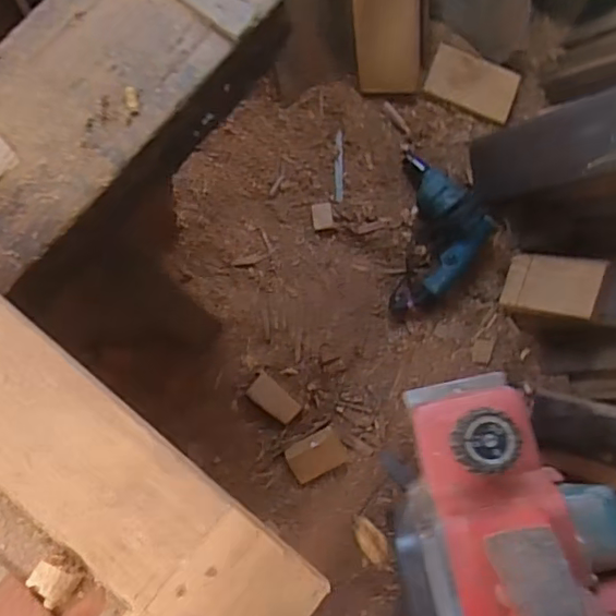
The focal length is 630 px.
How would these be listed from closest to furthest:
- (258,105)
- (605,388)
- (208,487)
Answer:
1. (208,487)
2. (605,388)
3. (258,105)

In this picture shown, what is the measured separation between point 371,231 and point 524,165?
283 millimetres

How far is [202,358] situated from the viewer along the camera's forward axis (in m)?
1.11

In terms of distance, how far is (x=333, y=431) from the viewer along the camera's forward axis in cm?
111.1

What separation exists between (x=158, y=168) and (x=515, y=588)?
0.51m

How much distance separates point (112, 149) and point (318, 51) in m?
0.64

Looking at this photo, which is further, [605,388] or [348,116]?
[348,116]

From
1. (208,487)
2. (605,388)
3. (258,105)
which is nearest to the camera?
(208,487)

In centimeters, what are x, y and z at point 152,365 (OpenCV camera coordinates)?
(-27.3, 10.2, 110.8)

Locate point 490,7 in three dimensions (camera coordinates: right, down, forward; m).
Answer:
(0.310, -0.511, 1.083)

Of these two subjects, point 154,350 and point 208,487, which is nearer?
point 208,487

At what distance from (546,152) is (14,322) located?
32.61 inches

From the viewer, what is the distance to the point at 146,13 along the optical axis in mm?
627

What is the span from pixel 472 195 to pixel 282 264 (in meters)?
0.35

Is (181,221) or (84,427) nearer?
(84,427)

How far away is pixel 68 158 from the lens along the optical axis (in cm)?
59.5

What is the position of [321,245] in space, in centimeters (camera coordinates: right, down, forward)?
(2.4, -11.4, 116.0)

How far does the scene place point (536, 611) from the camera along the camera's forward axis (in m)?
0.30

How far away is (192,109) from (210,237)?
1.599ft

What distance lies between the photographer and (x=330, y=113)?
116.6 centimetres

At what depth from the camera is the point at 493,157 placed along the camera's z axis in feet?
3.56

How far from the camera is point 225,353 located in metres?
1.11

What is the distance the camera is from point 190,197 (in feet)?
3.54
